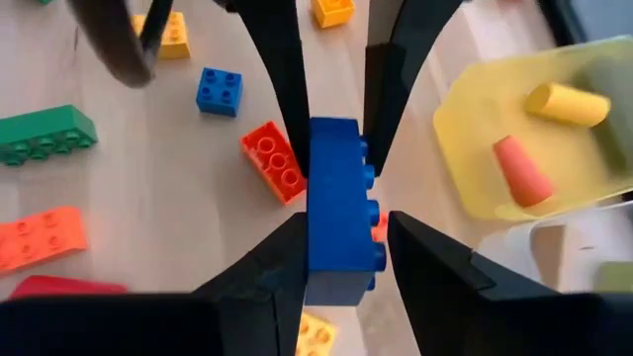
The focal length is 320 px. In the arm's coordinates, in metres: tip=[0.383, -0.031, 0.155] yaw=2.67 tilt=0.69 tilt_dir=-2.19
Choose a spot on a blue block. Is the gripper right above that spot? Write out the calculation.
Blue block: pixel (346, 256)
Spot straight below the gripper: (347, 233)
Error right in the picture ~ -0.004 m
Error up in the picture ~ -0.009 m
Picture right, in the arm's axes = (cos(yaw), sin(yaw)) = (cos(2.67), sin(2.67)) = (-0.891, 0.454)
Picture up, in the arm's axes = (-sin(yaw), cos(yaw)) = (-0.454, -0.891)
Move = error right * picture right + error up * picture up = -0.004 * (-0.891, 0.454) + (-0.009) * (-0.454, -0.891) = (0.008, 0.006) m
Target = tip + move = (0.383, -0.031) + (0.008, 0.006) = (0.391, -0.025) m
Distance to move = sqrt(0.008**2 + 0.006**2) = 0.010 m
Lined up (within 0.02 m)? 0.010 < 0.02, so yes
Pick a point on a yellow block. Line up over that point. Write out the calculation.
Yellow block: pixel (557, 102)
Spot straight below the gripper: (347, 233)
Error right in the picture ~ 0.235 m
Error up in the picture ~ 0.148 m
Picture right, in the arm's axes = (cos(yaw), sin(yaw)) = (cos(2.67), sin(2.67)) = (-0.891, 0.454)
Picture up, in the arm's axes = (-sin(yaw), cos(yaw)) = (-0.454, -0.891)
Move = error right * picture right + error up * picture up = 0.235 * (-0.891, 0.454) + 0.148 * (-0.454, -0.891) = (-0.277, -0.025) m
Target = tip + move = (0.383, -0.031) + (-0.277, -0.025) = (0.106, -0.056) m
Distance to move = sqrt((-0.277)**2 + (-0.025)**2) = 0.278 m
Lined up before the move (within 0.02 m)? 0.278 >= 0.02, so no
